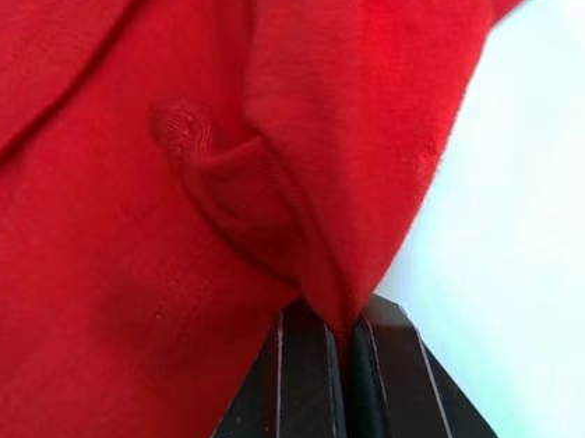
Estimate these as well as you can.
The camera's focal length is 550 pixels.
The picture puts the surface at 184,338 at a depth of 9.6 centimetres.
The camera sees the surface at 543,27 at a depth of 11.9 centimetres.
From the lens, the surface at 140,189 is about 10.7 centimetres away.
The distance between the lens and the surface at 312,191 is 7.7 centimetres.
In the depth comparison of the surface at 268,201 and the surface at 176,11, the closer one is the surface at 268,201.
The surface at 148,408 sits 9.4 centimetres from the camera.
